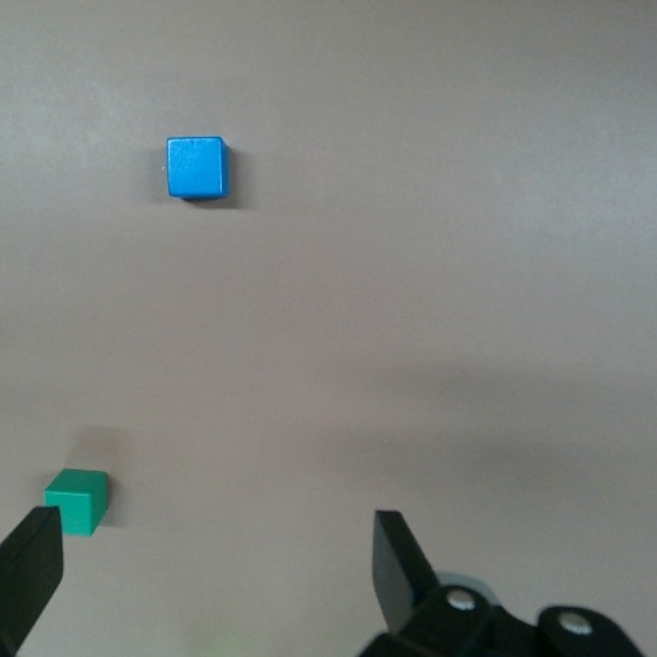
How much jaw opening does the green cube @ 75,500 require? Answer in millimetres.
65 mm.

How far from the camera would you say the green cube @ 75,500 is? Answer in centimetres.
54.1 cm.

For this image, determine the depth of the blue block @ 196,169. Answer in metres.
0.465 m.

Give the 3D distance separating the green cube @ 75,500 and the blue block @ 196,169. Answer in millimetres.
351 mm.

